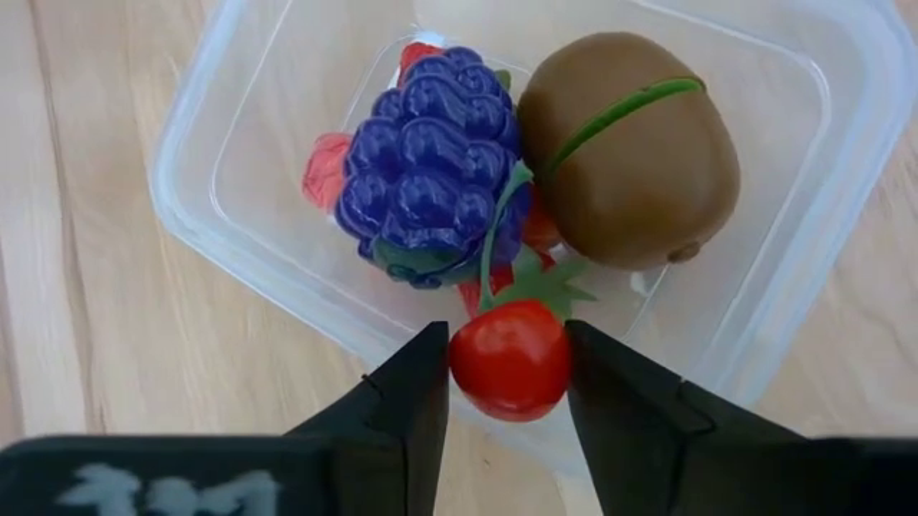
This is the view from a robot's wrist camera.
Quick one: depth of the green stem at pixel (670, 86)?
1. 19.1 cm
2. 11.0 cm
2
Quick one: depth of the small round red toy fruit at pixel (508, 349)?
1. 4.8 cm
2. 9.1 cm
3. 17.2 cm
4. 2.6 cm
2
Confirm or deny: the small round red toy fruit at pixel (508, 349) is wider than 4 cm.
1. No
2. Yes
1
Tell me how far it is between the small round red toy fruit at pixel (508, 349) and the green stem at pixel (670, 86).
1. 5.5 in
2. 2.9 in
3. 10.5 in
2
